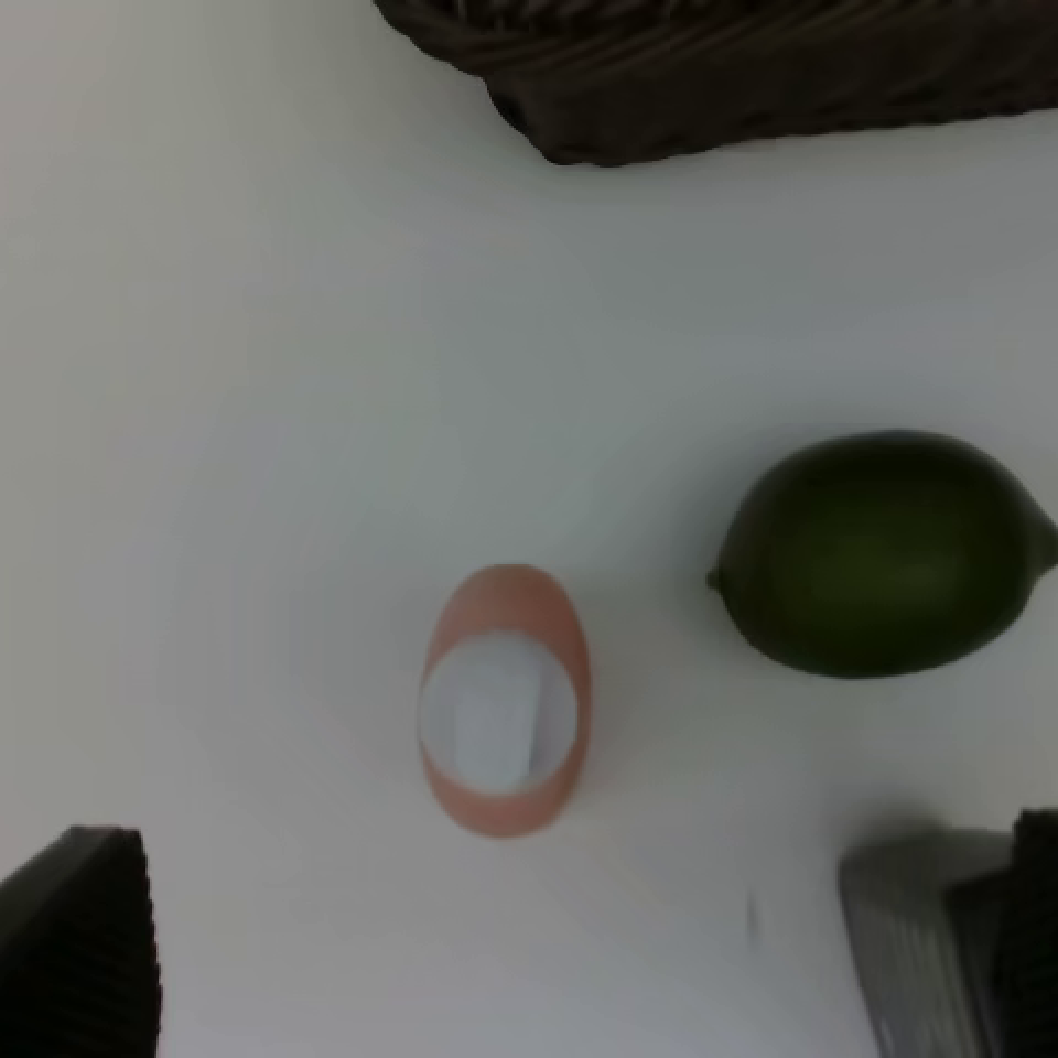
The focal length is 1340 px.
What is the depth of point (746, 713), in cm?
33.8
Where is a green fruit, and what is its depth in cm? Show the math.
Pixel: (884, 552)
Edge pixels: (761, 651), (997, 463)
Size in pixels = √((997 − 761)² + (651 − 463)²) = 302 px
Actual size ≈ 6.8 cm
Depth = focal length × actual size / size in pixels = 1340 × 6.8 / 302 = 30.2 cm
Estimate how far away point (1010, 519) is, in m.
0.297
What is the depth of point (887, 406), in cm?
35.4
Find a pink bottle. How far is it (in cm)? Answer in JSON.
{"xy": [505, 728], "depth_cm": 22.4}
